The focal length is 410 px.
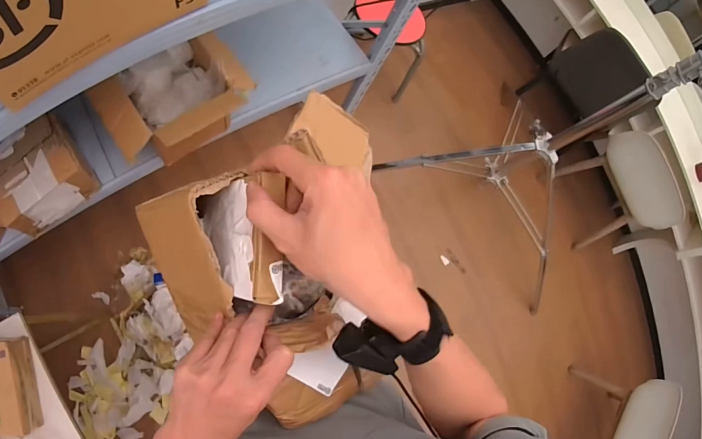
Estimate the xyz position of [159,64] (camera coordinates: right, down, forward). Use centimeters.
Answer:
(-37.2, -32.3, 70.9)

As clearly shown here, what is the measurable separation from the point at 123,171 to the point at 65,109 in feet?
0.76

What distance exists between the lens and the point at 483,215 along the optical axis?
171.7 cm

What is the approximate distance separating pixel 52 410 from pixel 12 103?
620mm

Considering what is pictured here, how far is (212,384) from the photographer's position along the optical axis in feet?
0.93

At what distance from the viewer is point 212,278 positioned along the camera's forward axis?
0.35 metres

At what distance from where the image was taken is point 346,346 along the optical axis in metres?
0.33

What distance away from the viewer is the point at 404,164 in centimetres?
172.8

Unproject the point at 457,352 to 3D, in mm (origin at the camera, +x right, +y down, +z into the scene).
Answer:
(100, 115, 341)

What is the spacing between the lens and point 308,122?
40.4 centimetres

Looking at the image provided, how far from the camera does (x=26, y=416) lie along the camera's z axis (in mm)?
504

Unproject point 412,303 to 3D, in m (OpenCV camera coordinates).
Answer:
(0.049, 0.064, 0.310)

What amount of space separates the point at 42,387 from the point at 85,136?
0.58 m

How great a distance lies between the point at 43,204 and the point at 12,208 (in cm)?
6.6

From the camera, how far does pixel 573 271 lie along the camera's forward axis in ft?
6.00

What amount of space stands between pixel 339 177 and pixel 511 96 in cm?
192.4

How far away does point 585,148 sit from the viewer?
178.3cm

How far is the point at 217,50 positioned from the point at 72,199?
0.43 m
